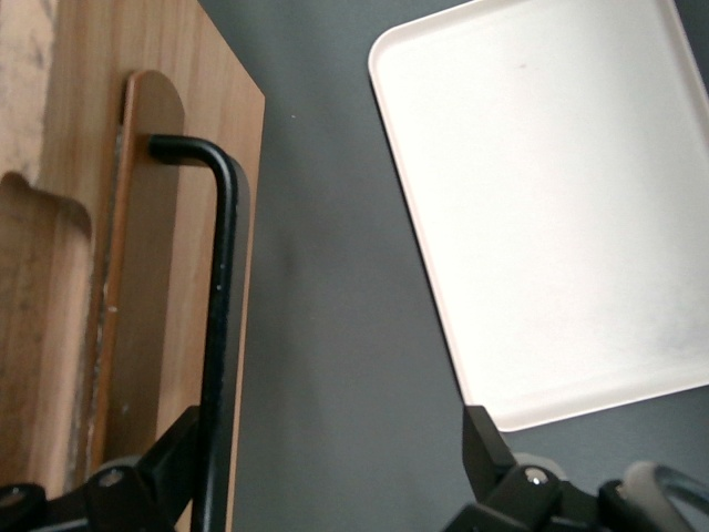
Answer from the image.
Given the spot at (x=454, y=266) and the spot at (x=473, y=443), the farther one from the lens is the spot at (x=454, y=266).
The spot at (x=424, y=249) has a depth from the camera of 0.391 meters.
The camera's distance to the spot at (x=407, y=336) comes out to 0.391 meters.
